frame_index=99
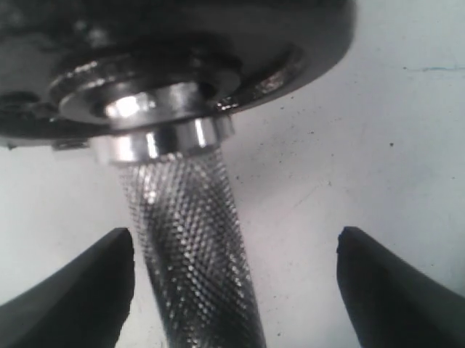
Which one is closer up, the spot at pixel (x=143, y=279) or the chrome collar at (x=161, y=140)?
The chrome collar at (x=161, y=140).

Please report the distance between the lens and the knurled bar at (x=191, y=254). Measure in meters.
0.077m.

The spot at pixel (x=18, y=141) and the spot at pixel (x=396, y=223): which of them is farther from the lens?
The spot at pixel (x=396, y=223).

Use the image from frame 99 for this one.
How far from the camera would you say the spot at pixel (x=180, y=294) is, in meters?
0.079m.

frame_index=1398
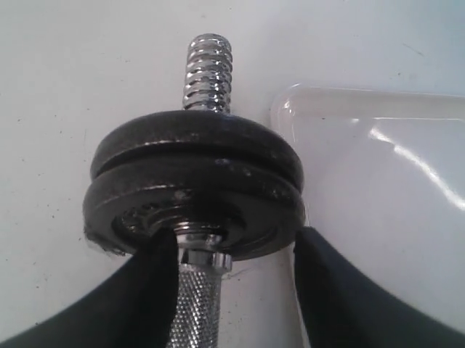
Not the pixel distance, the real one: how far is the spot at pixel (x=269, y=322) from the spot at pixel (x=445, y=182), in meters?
0.163m.

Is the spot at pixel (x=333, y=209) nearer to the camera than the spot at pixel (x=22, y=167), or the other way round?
The spot at pixel (x=22, y=167).

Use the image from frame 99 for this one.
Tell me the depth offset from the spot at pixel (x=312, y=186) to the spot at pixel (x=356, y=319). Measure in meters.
-0.050m.

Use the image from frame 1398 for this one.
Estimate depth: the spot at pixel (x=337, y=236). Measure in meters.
0.222m.

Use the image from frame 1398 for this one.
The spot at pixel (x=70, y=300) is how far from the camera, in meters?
0.176m.

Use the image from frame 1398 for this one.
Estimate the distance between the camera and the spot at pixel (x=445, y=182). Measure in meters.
0.258m.

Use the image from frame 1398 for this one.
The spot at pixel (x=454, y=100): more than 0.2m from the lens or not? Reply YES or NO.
YES.

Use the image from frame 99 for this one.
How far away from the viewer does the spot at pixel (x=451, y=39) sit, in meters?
0.155m.

